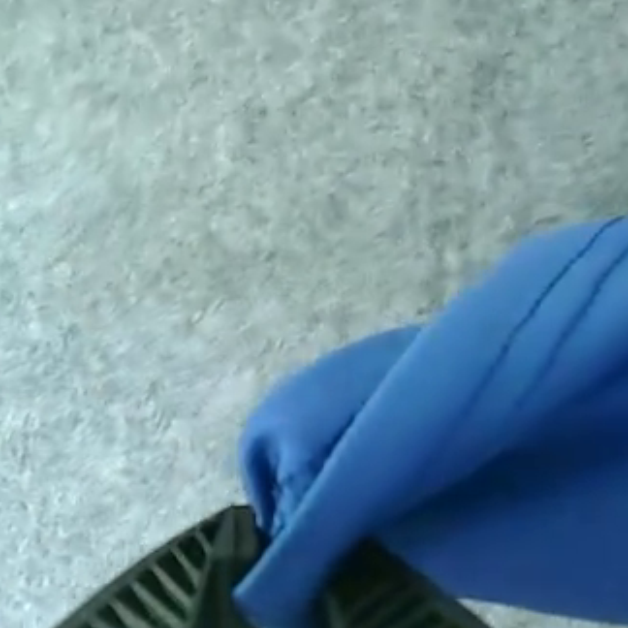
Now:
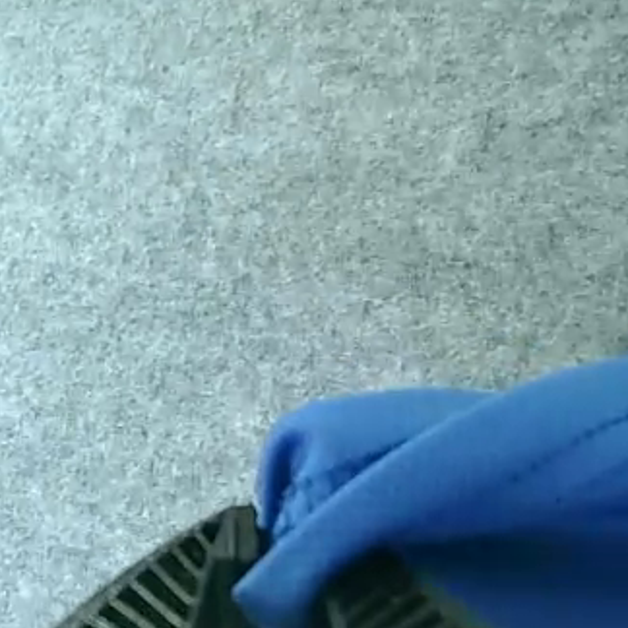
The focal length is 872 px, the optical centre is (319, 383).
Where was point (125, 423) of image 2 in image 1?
[2, 502]
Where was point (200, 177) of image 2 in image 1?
[4, 244]
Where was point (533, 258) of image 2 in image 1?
[326, 231]
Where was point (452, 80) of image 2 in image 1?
[204, 82]
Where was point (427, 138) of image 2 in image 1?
[198, 144]
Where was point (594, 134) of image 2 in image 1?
[345, 96]
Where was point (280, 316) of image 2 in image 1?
[115, 355]
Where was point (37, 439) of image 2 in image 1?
out of view
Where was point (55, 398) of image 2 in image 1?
out of view
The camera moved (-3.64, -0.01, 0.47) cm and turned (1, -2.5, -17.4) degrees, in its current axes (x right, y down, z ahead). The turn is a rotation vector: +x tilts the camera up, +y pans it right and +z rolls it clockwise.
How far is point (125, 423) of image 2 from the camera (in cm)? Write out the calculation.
Match in image 1: (2, 502)
Lens distortion: small
Without the rotation = (2, 502) rotated by (-1, 2.5, 17.4) degrees = (21, 422)
Parallax in x = 21 - 125 = -104 px
Pixels from centre = 21 - 319 = -298 px
Depth = (focal length × move right - pixels from centre × move ahead) / parallax = (872 × (-3.64) - (-298) × 0.47) / (-104) = (-3174.08 - (-140.06)) / (-104) = -3034.02 / (-104) = 29.2 cm
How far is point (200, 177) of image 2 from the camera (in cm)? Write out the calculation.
Match in image 1: (4, 244)
Lens distortion: small
Without the rotation = (4, 244) rotated by (-1, 2.5, 17.4) degrees = (99, 181)
Parallax in x = 99 - 200 = -101 px
Pixels from centre = 99 - 319 = -220 px
Depth = (focal length × move right - pixels from centre × move ahead) / parallax = (872 × (-3.64) - (-220) × 0.47) / (-101) = (-3174.08 - (-103.4)) / (-101) = -3070.68 / (-101) = 30.4 cm
